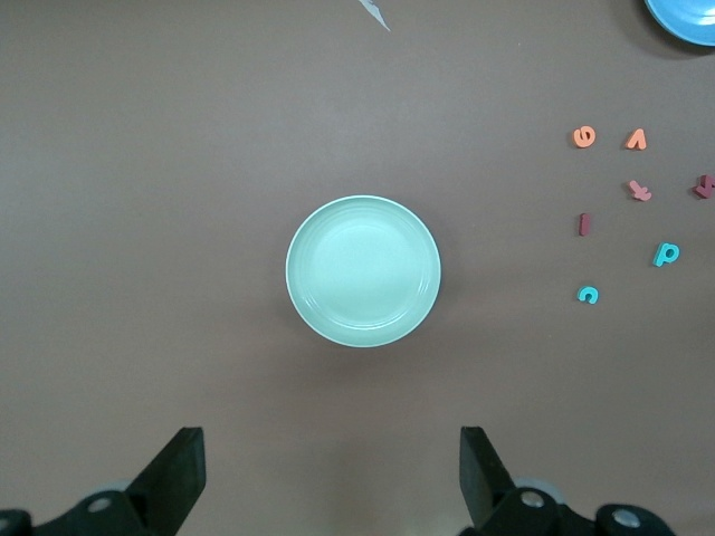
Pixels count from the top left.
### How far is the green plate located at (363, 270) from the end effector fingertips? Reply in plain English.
Something like 41.1 centimeters.

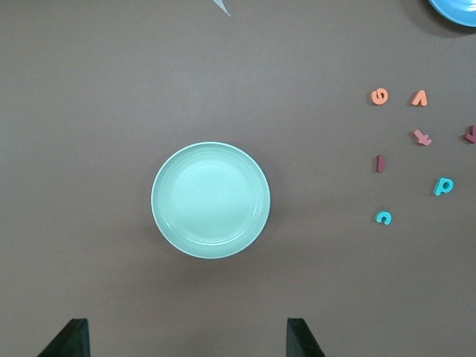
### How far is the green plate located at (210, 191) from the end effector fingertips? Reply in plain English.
Something like 41.5 centimeters.

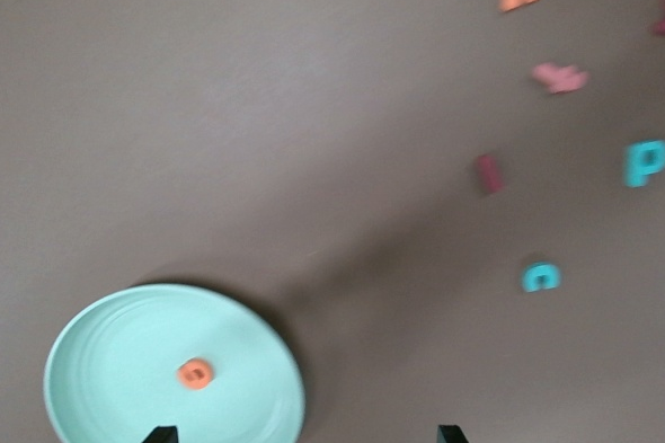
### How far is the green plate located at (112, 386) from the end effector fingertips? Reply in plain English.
Something like 25.9 centimeters.

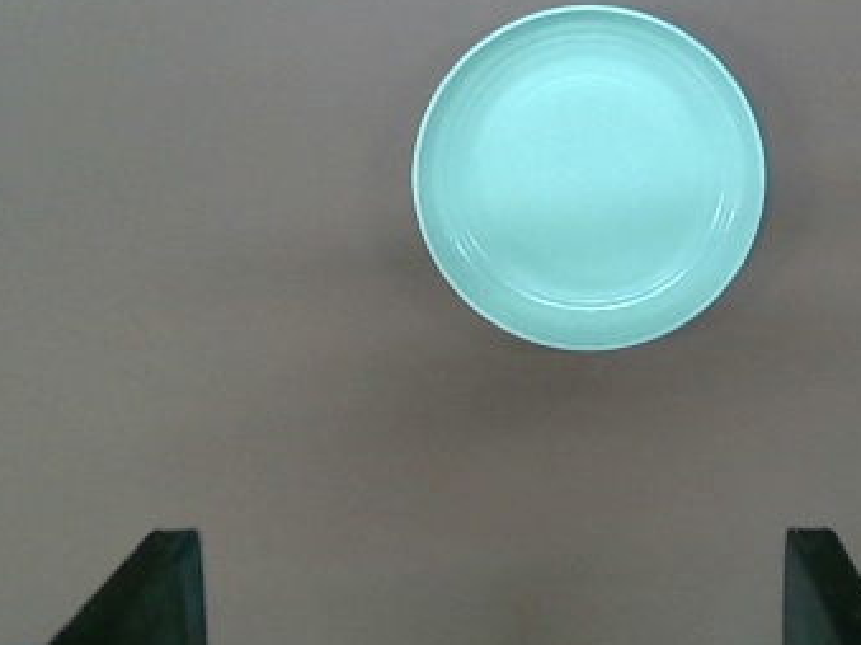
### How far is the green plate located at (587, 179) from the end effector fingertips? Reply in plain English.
Something like 41.2 centimeters.

